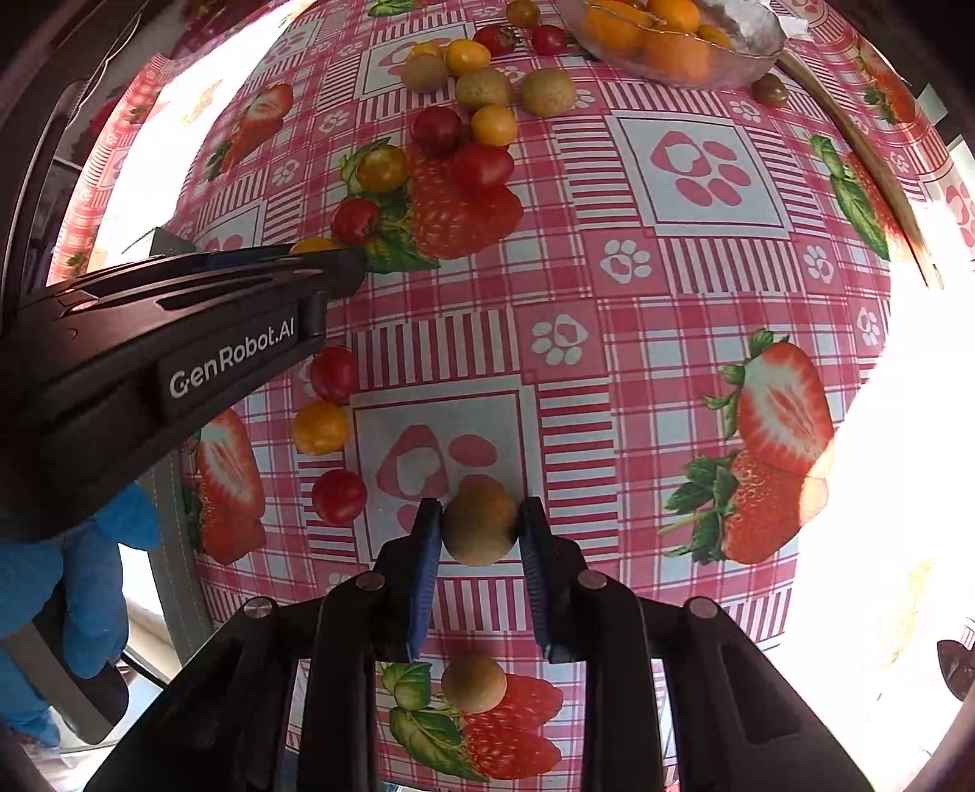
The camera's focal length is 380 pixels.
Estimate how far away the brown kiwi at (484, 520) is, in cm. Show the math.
Real size ≈ 2.3 cm
Endpoints: (442, 519), (516, 522)
Size in the image = √((516 - 442)² + (522 - 519)²) = 74 px
Depth = focal length × real size / size in the image = 380 × 2.3 / 74 = 11.8 cm
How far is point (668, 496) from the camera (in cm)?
11.9
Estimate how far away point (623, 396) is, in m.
0.12
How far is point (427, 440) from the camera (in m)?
0.14
